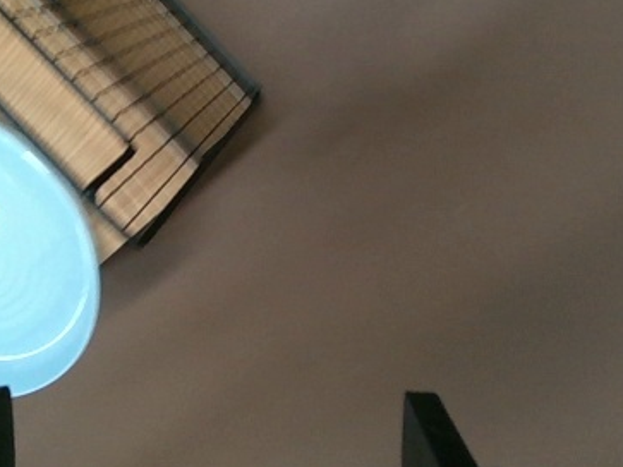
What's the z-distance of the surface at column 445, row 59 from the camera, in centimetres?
I'd say 45.4 cm.
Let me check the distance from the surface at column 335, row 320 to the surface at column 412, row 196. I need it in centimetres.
About 12.6 cm.
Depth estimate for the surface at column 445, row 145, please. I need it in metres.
Depth: 0.480 m.
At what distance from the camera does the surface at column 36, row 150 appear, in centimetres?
Roughly 29.0 cm.
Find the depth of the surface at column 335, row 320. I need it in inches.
Maybe 21.9 in.
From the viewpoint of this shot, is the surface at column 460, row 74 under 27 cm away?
Nope
